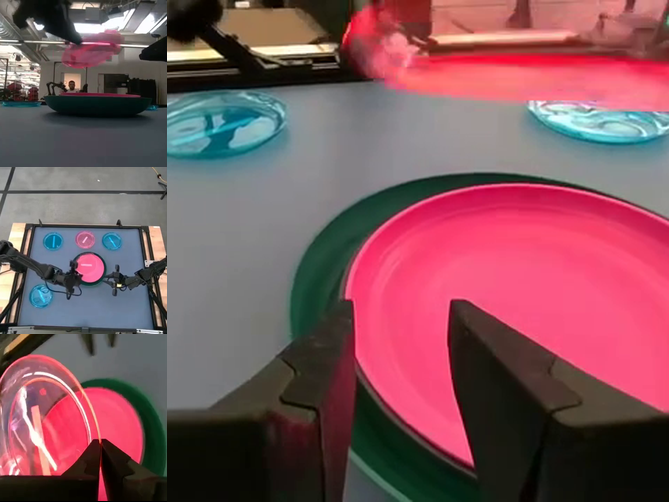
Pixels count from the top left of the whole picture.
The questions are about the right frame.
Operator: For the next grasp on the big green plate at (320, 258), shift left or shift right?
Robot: Easy: left.
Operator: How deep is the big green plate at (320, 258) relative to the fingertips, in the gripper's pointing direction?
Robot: I'd say 141 millimetres.
